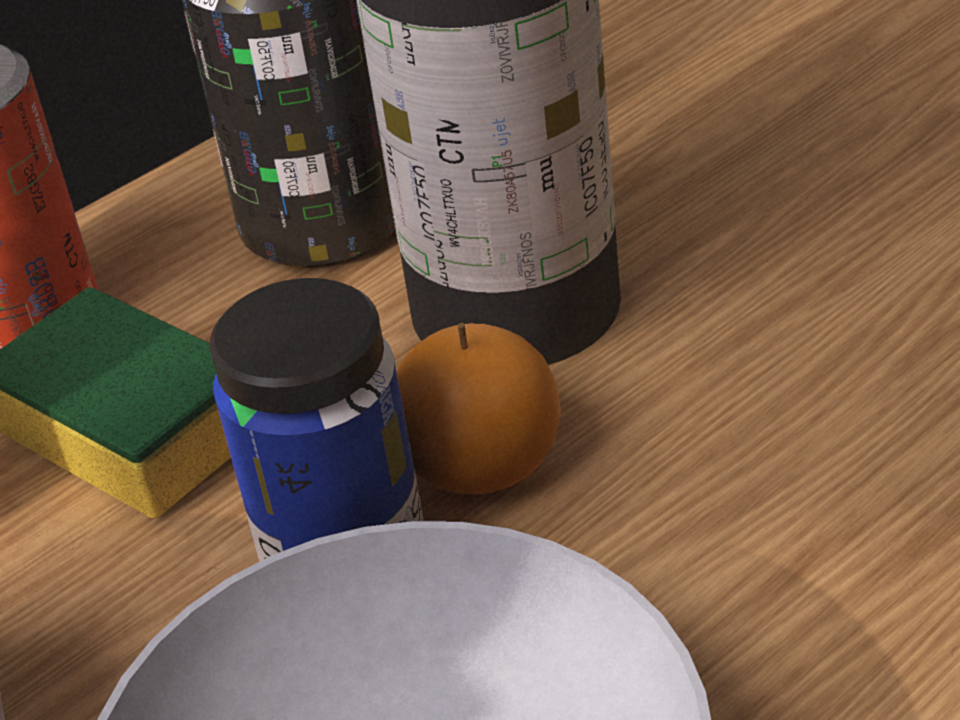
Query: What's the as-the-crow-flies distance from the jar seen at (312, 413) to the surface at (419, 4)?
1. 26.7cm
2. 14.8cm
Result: 2.
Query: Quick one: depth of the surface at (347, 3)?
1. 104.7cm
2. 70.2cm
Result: 2.
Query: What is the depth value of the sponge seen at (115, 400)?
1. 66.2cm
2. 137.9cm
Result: 1.
